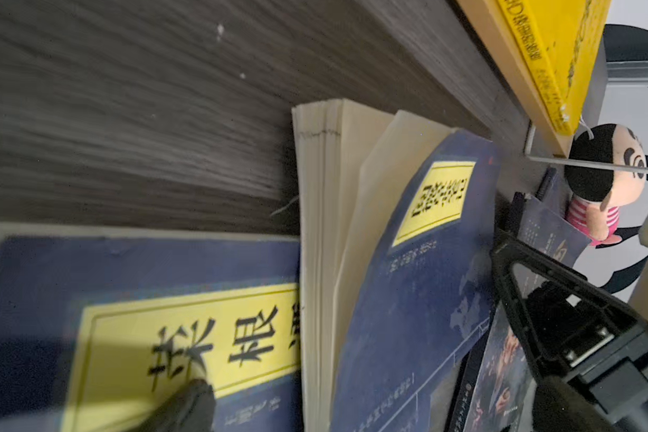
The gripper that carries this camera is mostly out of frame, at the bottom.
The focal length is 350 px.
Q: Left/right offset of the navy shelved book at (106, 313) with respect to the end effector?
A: 2.2 inches left.
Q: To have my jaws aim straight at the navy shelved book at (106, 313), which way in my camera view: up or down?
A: Up.
